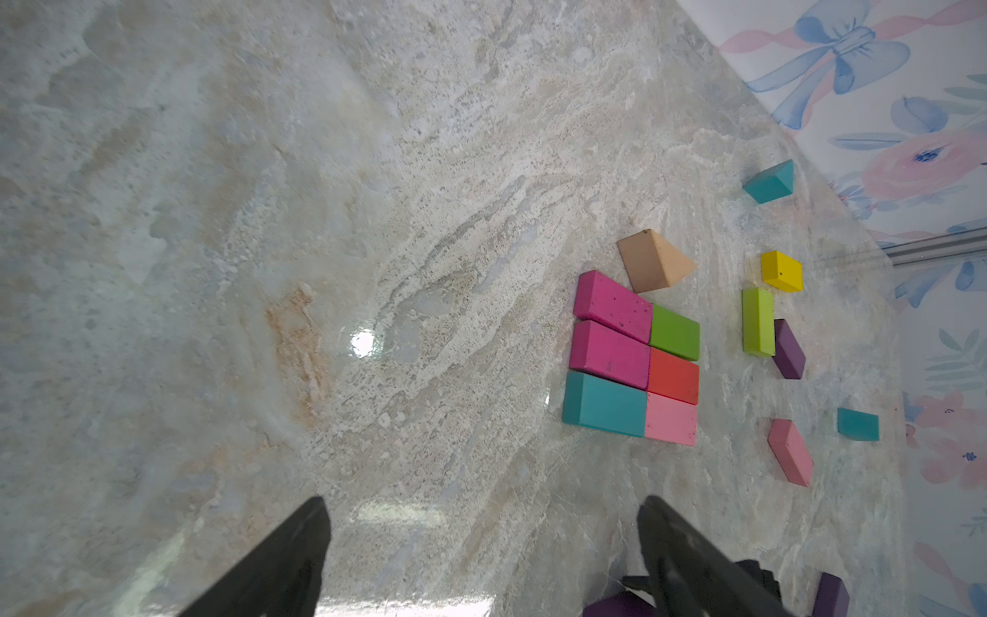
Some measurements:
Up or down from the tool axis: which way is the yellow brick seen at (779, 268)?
down

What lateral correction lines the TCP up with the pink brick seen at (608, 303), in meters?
right by 0.080

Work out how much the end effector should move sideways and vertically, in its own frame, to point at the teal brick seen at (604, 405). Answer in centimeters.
right by 7.4 / down by 5.7

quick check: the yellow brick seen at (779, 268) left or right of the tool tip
right

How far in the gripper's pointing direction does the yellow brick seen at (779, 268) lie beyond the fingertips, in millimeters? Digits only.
284

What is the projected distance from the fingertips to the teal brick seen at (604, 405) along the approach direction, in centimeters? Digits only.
10.6

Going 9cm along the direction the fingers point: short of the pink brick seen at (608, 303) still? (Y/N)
Y

